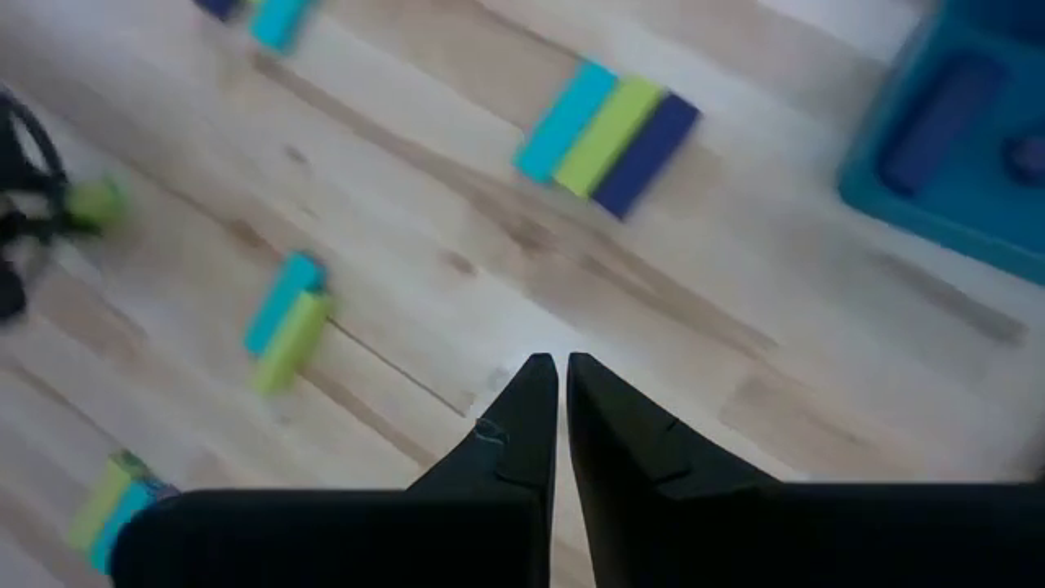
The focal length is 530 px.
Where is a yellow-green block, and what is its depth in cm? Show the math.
Pixel: (637, 95)
Opposite edges: (569, 189), (647, 80)
Apparent size = sqrt((647 - 569)^2 + (189 - 80)^2) = 134 px
Real size ≈ 7.6 cm
Distance from the camera = focal length * real size / apparent size = 530 * 7.6 / 134 = 30.1 cm
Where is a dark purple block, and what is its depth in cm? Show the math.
Pixel: (956, 100)
Opposite edges: (916, 104), (959, 137)
Apparent size = sqrt((959 - 916)^2 + (137 - 104)^2) = 54 px
Real size ≈ 2.7 cm
Distance from the camera = focal length * real size / apparent size = 530 * 2.7 / 54 = 26.5 cm
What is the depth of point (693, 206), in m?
0.315
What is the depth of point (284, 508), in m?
0.034
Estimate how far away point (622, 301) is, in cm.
32.3
